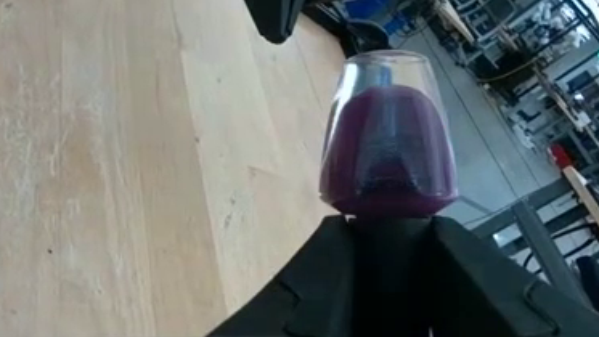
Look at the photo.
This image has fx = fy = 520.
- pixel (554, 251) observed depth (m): 2.34
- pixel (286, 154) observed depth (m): 0.44
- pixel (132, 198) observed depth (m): 0.29
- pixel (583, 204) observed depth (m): 2.35
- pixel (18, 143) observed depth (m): 0.26
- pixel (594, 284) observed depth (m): 2.37
